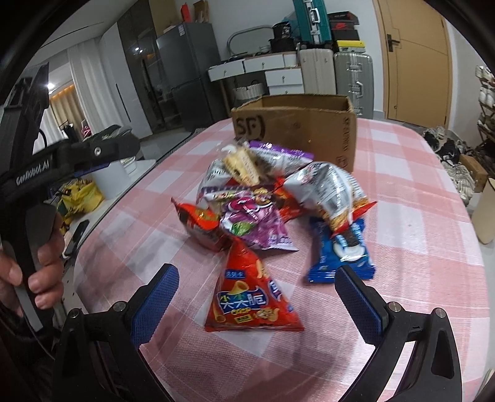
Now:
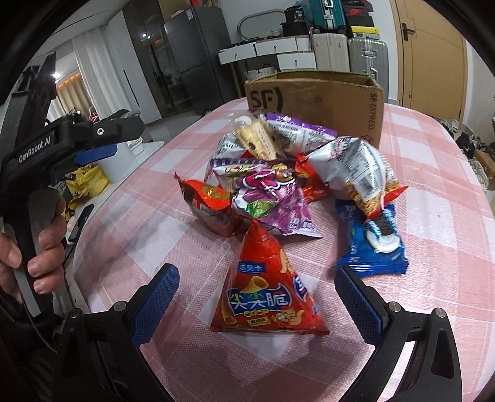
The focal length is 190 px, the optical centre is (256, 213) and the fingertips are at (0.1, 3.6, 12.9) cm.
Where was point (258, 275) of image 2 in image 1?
[240, 280]
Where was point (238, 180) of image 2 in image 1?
[224, 205]
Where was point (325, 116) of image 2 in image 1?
[304, 140]
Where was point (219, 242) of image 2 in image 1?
[210, 257]
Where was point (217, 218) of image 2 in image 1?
[208, 236]
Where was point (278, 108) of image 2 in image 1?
[261, 134]
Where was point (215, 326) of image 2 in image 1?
[209, 326]
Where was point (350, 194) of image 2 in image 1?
[320, 212]
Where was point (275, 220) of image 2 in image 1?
[256, 237]
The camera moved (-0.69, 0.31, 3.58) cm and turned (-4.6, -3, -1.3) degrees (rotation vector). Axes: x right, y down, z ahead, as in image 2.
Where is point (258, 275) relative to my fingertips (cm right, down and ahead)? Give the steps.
In image 1: (240, 280)
Lens distortion: small
Corrected for the turn = (240, 280) rotated by (4.6, 3, 1.3) degrees = (249, 263)
Parallax in y = 263 - 275 = -12 px
Pixels from centre = 263 - 213 = 50 px
Depth = (focal length * move down - pixels from centre * move ahead) / parallax = (190 * 0.31 - 50 * 3.58) / (-12) = (58.9 - 179) / (-12) = -120.1 / (-12) = 10.0 cm
Right of the camera = (x - centre x) * depth / focal length = (258 - 256) * 10.0 / 190 = 0.1 cm
Down from the camera = (y - centre y) * depth / focal length = (275 - 213) * 10.0 / 190 = 3.3 cm
Offset = (right, down, depth) - fingertips = (0.1, 3.3, 10.0) - (0.1, 3.6, 12.9) = (0.0, -0.3, -2.9) cm
Would the fingertips close on that exact spot? maybe
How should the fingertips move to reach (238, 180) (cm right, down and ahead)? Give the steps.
In image 1: (224, 205)
Lens distortion: small
Corrected for the turn = (224, 205) rotated by (4.6, 3, 1.3) degrees = (234, 189)
Parallax in y = 189 - 180 = 9 px, too small to triangulate
Depth by eye: about 16.3 cm
Right of the camera = (x - centre x) * depth / focal length = (238 - 256) * 16.3 / 190 = -1.5 cm
Down from the camera = (y - centre y) * depth / focal length = (180 - 213) * 16.3 / 190 = -2.8 cm
Offset = (right, down, depth) - fingertips = (-1.5, -2.8, 16.3) - (0.1, 3.6, 12.9) = (-1.6, -6.4, 3.4) cm
Would the fingertips close on that exact spot? no
